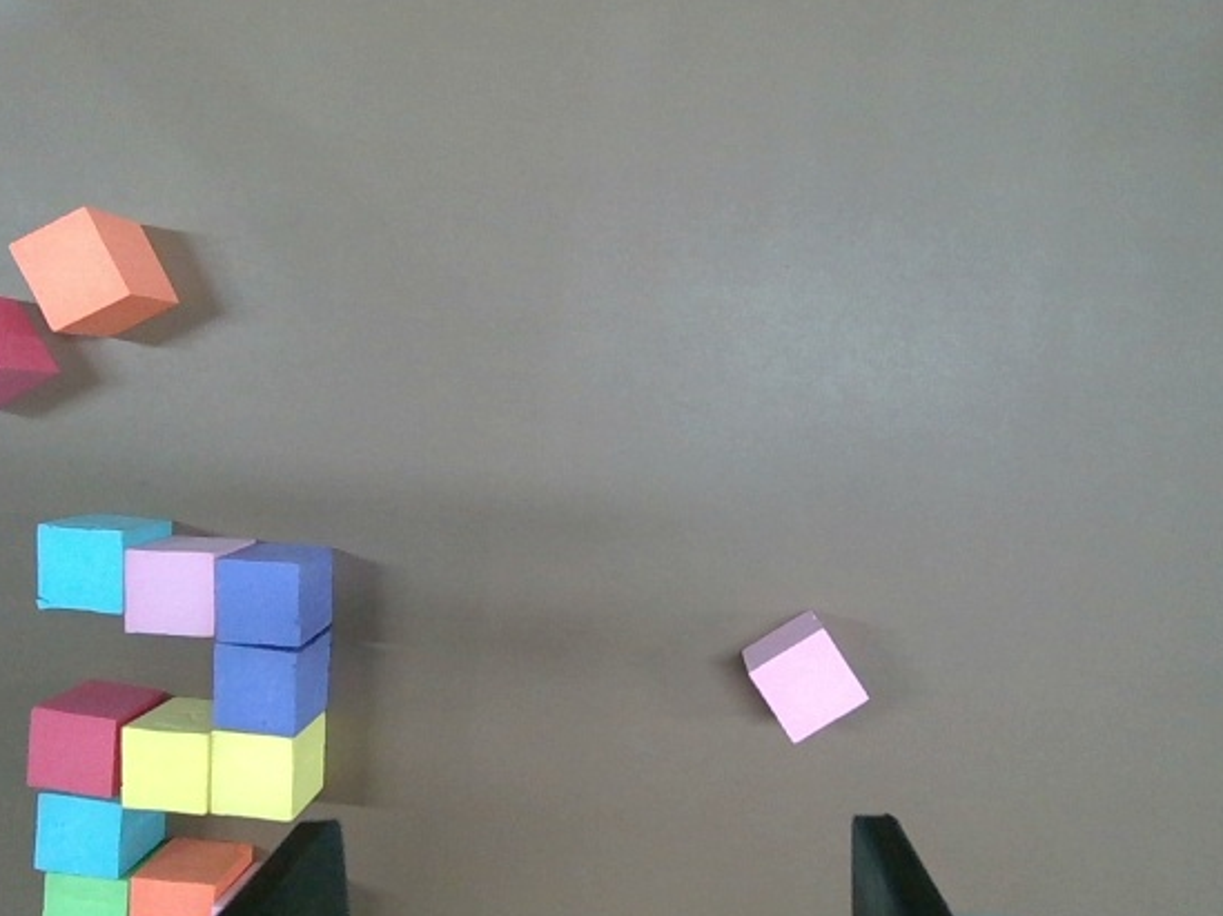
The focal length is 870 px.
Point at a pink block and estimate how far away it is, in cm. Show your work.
Location: (803, 678)
Opposite edges: (767, 700), (840, 653)
Size in pixels = sqrt((840 - 767)^2 + (700 - 653)^2) = 87 px
Real size: about 5.8 cm
Depth = focal length * real size / size in pixels = 870 * 5.8 / 87 = 58.0 cm
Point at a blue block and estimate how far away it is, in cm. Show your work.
Location: (96, 839)
Opposite edges: (95, 877), (103, 802)
Size in pixels = sqrt((103 - 95)^2 + (877 - 802)^2) = 75 px
Real size: about 5.6 cm
Depth = focal length * real size / size in pixels = 870 * 5.6 / 75 = 65.0 cm
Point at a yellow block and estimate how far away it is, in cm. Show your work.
Location: (263, 776)
Opposite edges: (212, 767), (324, 767)
Size in pixels = 324 - 212 = 112 px
Real size: about 7.6 cm
Depth = focal length * real size / size in pixels = 870 * 7.6 / 112 = 59.0 cm
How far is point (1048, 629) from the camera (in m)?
0.63
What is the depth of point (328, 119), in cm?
60.3
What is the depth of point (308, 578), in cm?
59.5
